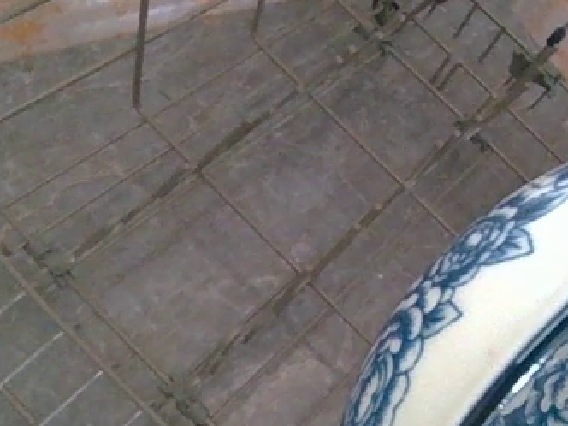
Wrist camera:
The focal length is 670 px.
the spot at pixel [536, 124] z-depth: 60.1 centimetres
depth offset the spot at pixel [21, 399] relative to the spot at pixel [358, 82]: -18.0 centimetres
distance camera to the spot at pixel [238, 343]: 42.9 centimetres
